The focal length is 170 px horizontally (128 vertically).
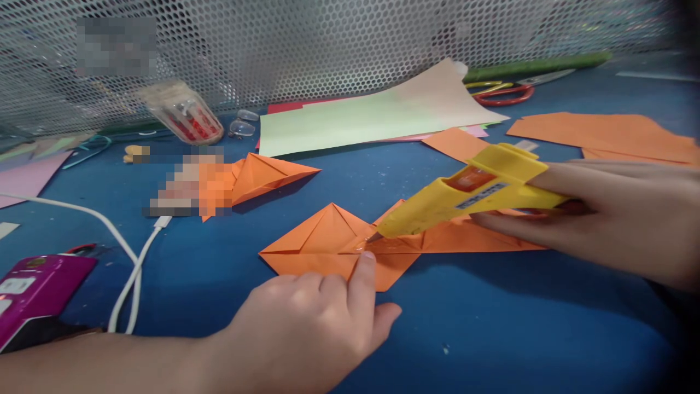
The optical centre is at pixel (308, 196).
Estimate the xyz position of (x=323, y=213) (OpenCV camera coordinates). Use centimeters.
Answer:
(1.7, 2.5, 19.4)

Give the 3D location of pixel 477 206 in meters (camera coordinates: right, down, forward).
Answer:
(0.107, 0.009, 0.109)

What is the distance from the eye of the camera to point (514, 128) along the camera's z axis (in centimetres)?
25.3

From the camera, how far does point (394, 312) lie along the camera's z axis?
12.0cm

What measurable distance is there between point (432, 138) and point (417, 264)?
235 millimetres

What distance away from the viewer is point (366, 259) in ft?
0.48

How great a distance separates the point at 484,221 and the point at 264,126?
1.255 feet

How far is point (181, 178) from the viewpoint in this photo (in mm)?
259

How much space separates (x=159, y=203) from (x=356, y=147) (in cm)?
31.5

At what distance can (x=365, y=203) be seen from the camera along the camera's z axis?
0.653 feet

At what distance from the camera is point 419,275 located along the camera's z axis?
0.14 m

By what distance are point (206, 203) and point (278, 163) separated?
11.7 centimetres

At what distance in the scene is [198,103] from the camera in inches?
11.11

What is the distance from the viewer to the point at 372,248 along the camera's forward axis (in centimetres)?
16.2

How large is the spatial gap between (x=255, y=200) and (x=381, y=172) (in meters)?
0.17

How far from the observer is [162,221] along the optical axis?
22.0 cm

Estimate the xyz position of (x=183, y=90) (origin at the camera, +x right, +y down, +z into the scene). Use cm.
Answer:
(-18.5, -20.8, 25.8)

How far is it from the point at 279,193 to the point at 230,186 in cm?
6.6

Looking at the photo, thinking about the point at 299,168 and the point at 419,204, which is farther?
the point at 299,168
